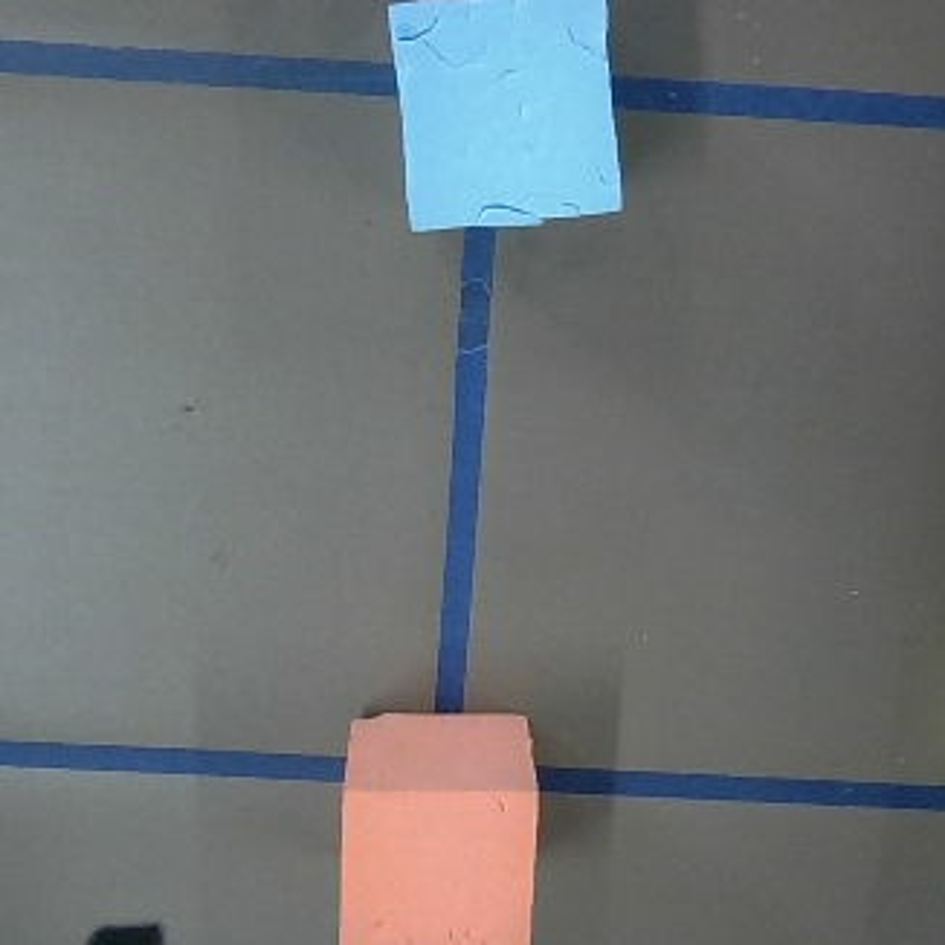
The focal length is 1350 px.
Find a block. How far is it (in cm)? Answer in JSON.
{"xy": [505, 79], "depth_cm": 36.3}
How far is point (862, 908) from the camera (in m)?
0.495
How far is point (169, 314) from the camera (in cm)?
43.7
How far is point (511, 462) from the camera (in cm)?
45.1
